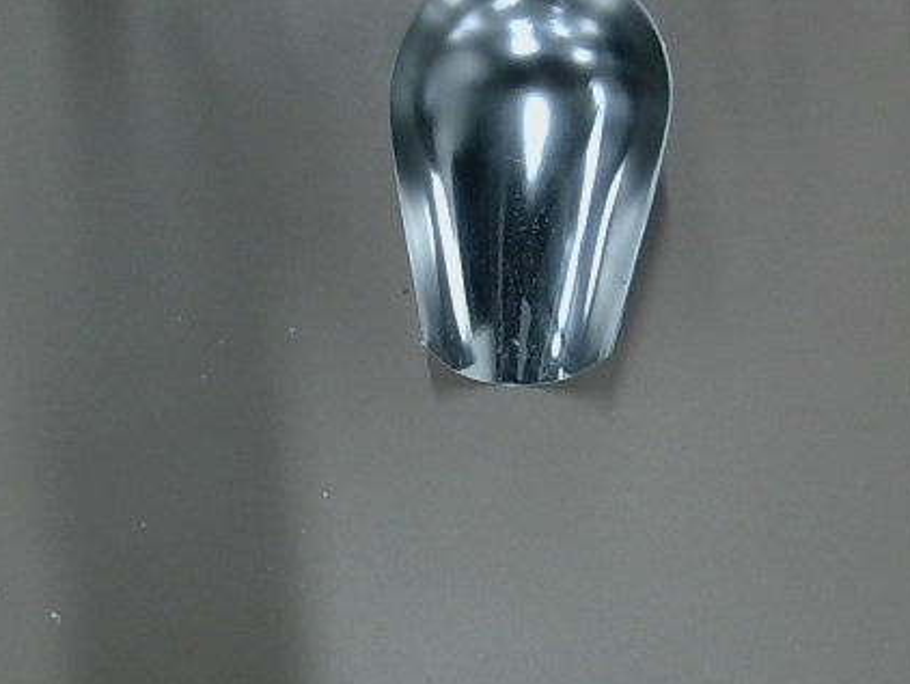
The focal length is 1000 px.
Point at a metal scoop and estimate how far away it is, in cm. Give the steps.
Location: (529, 158)
Edge pixels: (391, 131), (667, 131)
Span in the image = 667 - 391 = 276 px
Physical span ≈ 9.4 cm
Distance = focal length × physical span / span in the image = 1000 × 9.4 / 276 = 34.1 cm
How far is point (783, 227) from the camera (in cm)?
37.1
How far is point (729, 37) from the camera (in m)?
0.372
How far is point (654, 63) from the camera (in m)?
0.331
